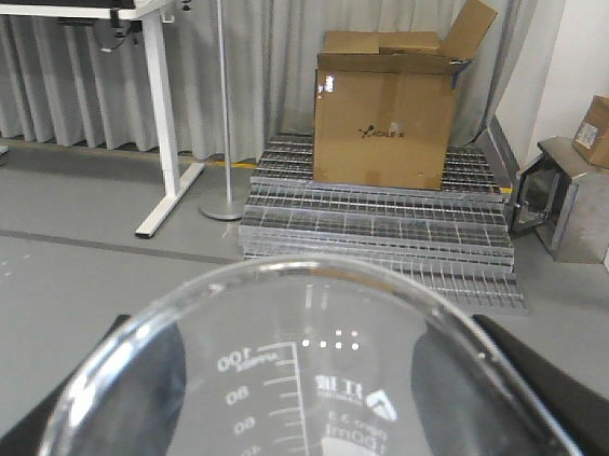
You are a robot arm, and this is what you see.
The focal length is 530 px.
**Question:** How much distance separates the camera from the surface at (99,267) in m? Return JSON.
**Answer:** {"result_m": 1.91}

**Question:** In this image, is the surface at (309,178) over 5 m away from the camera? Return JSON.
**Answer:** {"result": false}

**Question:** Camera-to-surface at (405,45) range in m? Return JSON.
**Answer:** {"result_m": 2.18}

